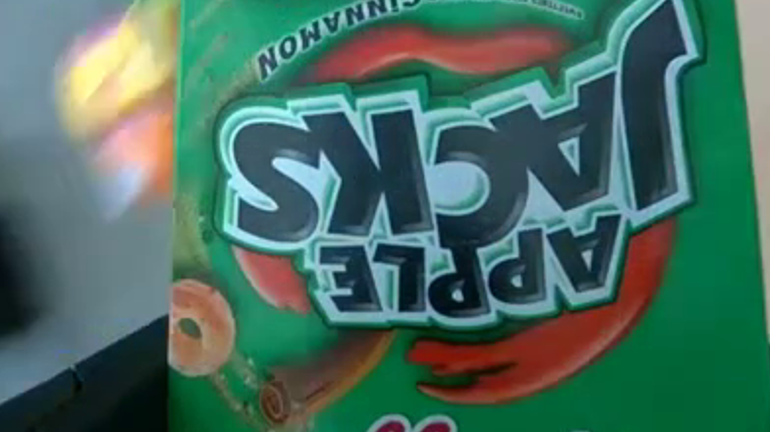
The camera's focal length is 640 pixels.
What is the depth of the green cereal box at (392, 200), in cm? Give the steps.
Physical size ≈ 7.1 cm
Endpoints: (175, 200), (753, 200)
Size in the image = 753 − 175 = 578 px
Depth = focal length × physical size ÷ size in the image = 640 × 7.1 ÷ 578 = 7.9 cm
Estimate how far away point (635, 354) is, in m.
0.074
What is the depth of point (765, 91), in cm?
25.0
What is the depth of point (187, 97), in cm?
8.2
